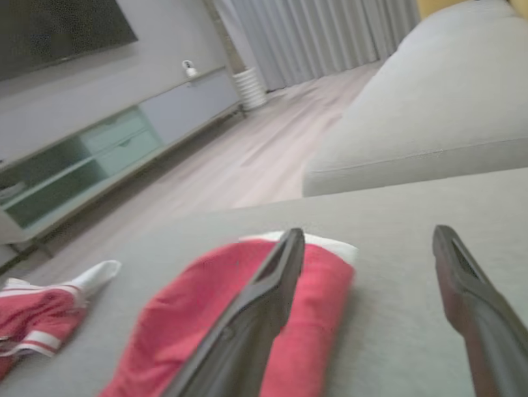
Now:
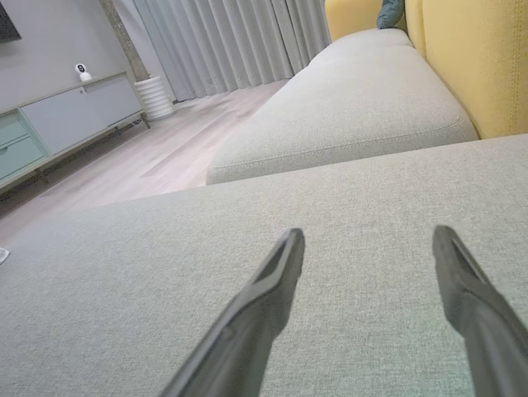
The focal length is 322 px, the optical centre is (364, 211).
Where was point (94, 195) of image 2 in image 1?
[200, 183]
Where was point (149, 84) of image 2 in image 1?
[245, 76]
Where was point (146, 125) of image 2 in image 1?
[243, 115]
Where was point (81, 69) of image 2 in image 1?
[187, 65]
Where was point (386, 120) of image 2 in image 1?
[513, 116]
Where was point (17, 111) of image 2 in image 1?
[137, 106]
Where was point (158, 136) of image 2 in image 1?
[253, 126]
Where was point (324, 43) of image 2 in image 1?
[412, 21]
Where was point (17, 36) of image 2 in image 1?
[134, 39]
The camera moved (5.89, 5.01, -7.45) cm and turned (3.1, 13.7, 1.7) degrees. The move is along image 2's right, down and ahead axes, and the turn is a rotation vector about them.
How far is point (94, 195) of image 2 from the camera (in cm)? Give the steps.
Same point in image 1: (200, 183)
Lens distortion: too large to triangulate
Depth by eye ~ 165.3 cm
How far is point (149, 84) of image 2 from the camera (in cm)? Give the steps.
Same point in image 1: (245, 76)
Lens distortion: small
With the camera's turn undone = (245, 76) rotated by (-3.1, -13.7, -1.7) degrees = (147, 85)
Parallax in x = 147 - 149 = -2 px, too small to triangulate
Depth by eye ~ 295.4 cm
